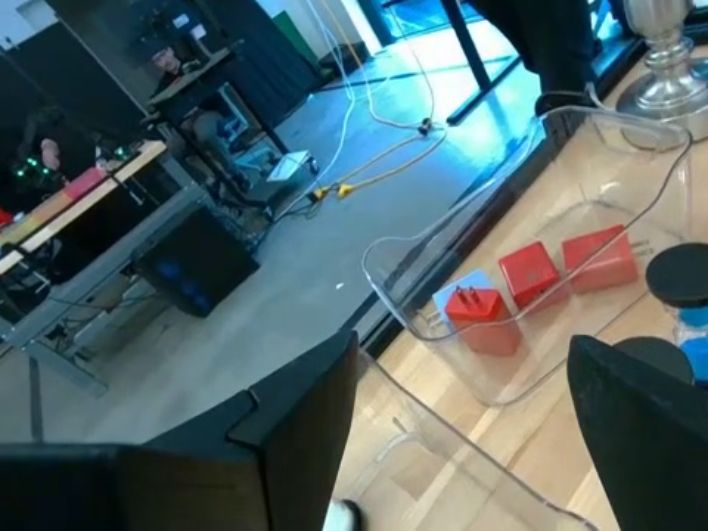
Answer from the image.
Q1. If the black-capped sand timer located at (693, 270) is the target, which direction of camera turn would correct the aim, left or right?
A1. right

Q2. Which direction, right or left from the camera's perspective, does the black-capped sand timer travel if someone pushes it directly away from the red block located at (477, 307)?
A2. right

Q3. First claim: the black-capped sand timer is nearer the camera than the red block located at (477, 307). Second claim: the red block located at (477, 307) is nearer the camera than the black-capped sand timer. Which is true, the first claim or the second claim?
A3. the first claim

